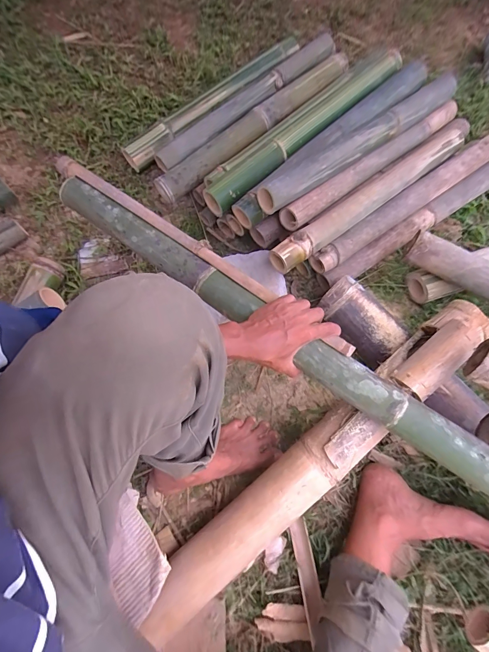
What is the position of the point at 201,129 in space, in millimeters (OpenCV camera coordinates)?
(-102, -469, 792)

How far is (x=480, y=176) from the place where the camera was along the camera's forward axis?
81.3 centimetres

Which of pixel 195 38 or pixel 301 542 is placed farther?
pixel 195 38

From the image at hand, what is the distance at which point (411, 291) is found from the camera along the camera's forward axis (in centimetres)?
74.4

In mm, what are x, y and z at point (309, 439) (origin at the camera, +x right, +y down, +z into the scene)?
(110, 190, 557)

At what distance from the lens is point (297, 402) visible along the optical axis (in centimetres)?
69.5

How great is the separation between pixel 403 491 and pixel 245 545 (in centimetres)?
29.9

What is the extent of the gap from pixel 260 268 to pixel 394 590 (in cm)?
59.2

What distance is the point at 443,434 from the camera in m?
0.476

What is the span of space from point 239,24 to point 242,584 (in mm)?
1511

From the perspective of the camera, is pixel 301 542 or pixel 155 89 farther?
pixel 155 89

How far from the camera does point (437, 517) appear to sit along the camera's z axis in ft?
1.850

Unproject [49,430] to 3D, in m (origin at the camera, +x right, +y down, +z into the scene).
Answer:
(-0.139, 0.074, 0.236)

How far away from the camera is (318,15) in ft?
3.608

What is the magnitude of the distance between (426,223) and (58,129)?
3.193ft

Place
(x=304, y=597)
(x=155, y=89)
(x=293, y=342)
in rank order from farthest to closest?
(x=155, y=89) > (x=304, y=597) > (x=293, y=342)

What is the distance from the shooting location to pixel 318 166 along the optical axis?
65.7cm

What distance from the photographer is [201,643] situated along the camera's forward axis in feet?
1.774

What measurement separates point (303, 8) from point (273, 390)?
4.156ft

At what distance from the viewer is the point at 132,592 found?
481 millimetres

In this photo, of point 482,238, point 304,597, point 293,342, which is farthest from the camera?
point 482,238

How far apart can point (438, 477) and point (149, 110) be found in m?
1.107

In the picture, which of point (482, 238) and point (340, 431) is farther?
point (482, 238)
